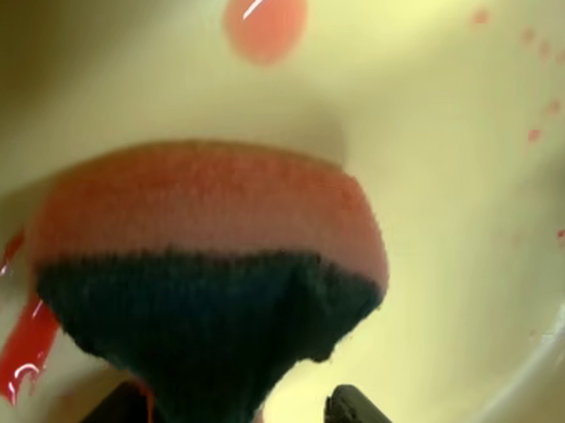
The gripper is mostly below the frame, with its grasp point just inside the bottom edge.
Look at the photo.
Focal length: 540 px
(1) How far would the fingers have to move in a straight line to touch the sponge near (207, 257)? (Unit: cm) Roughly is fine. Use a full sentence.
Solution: The sponge near (207, 257) sits 3 centimetres from the gripper's fingertips.
